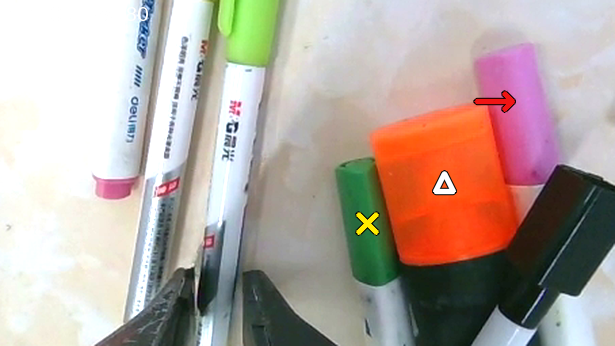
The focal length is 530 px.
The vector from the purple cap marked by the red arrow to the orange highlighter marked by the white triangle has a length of one inch.
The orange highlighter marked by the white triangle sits five inches from the camera.
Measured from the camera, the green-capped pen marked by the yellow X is five inches away.
